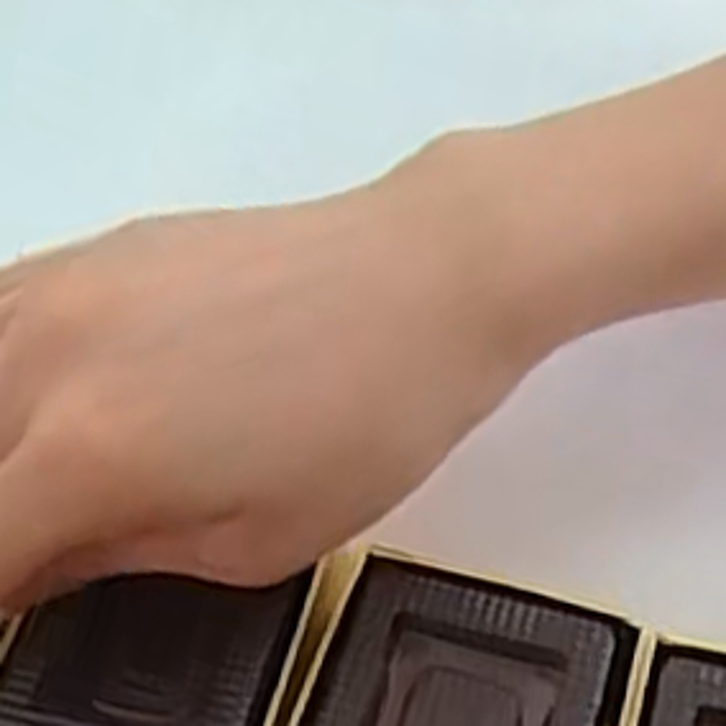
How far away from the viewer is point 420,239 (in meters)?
0.267

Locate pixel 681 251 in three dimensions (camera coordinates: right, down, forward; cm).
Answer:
(6.1, -2.1, 28.2)

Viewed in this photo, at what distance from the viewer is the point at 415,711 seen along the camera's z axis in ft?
0.929

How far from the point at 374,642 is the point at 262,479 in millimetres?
48

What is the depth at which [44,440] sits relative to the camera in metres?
0.257

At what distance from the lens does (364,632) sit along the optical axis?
289 millimetres

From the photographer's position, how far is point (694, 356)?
1.136ft

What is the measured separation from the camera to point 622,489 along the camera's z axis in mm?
328

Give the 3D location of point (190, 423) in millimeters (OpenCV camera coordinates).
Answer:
(-29, 10, 254)

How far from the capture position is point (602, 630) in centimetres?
28.3

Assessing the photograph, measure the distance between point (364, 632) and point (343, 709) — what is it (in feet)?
0.049

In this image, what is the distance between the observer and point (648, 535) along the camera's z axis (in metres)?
0.322

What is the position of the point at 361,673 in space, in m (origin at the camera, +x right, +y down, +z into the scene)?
(0.000, 0.058, 0.286)

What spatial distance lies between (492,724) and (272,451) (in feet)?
0.226

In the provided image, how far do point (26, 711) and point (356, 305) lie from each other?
9.9 centimetres

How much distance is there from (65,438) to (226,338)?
1.25 inches

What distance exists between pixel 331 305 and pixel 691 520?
10.9 centimetres

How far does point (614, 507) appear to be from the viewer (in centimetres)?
32.6
